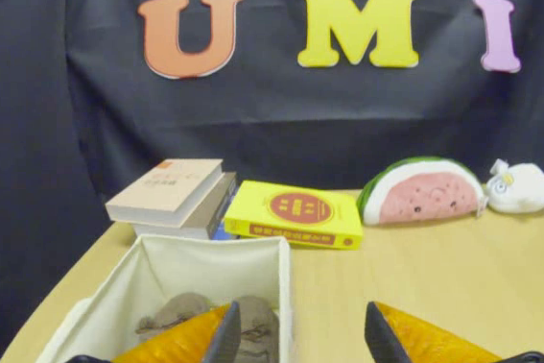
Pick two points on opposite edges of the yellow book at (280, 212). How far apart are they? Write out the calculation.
Real size ≈ 25.8 cm
Edge pixels: (229, 205), (360, 224)
Size in pixels = sqrt((360 - 229)^2 + (224 - 205)^2) = 132 px
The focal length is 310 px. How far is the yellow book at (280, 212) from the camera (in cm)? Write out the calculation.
Depth = focal length * real size / size in pixels = 310 * 25.8 / 132 = 60.6 cm
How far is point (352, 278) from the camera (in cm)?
48.3
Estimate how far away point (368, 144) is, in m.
0.922
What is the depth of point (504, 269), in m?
0.465
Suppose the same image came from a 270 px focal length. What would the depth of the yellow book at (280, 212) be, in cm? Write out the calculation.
Depth = focal length * real size / size in pixels = 270 * 25.8 / 132 = 52.8 cm
